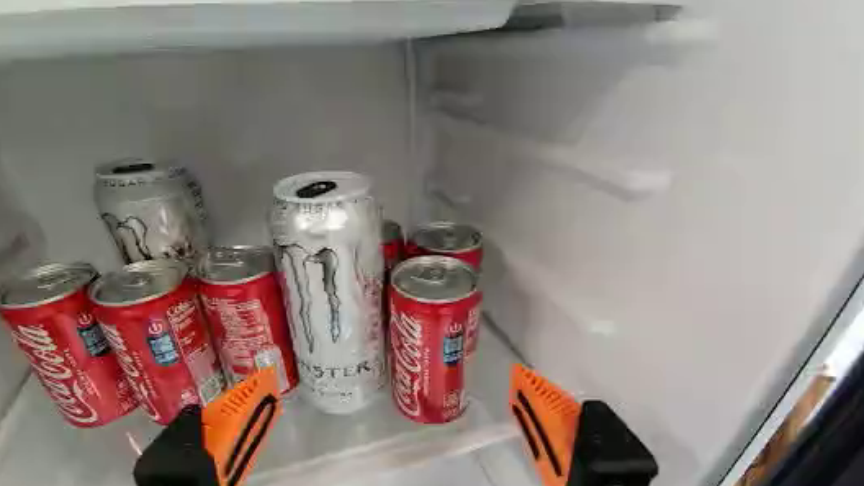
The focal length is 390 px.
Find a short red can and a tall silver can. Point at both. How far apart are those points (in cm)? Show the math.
Short red can: at (434, 305), depth ≈ 21.7 cm
Tall silver can: at (324, 220), depth ≈ 20.5 cm
Offset across the image ≈ 7.4 cm
Depth offset = 21.7 - 20.5 = 1.2 cm
Distance = √(offset across the image² + depth offset²) = √(7.4² + 1.2²) = 7.5 cm
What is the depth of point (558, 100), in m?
0.23
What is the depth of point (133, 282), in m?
0.24
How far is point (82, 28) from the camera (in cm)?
12.2
